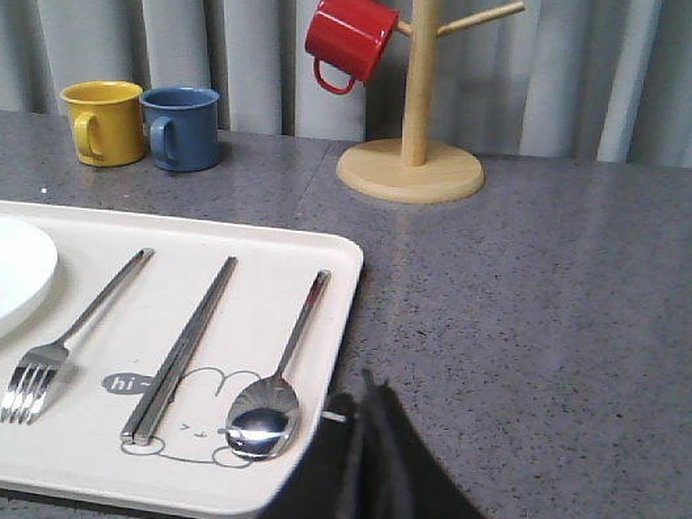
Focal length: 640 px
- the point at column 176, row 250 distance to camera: 50 centimetres
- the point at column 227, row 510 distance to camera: 28 centimetres
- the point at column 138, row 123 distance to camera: 65 centimetres
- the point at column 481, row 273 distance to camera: 49 centimetres
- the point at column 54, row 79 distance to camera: 78 centimetres
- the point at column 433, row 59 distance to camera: 60 centimetres
